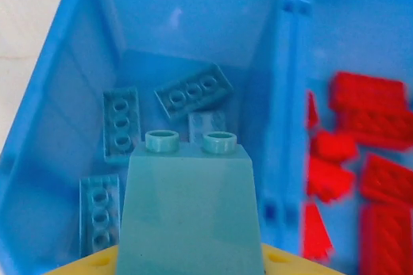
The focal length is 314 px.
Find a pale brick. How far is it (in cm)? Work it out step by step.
Position in the image: (187, 218)
Edges: (120, 233), (260, 233)
Size in pixels = 260 - 120 = 140 px
Real size ≈ 3.2 cm
Depth = focal length · real size / size in pixels = 314 · 3.2 / 140 = 7.2 cm
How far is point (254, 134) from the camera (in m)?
0.207
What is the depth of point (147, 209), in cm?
7.4
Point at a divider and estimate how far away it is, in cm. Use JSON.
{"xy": [288, 75], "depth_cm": 18.5}
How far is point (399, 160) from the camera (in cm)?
27.7
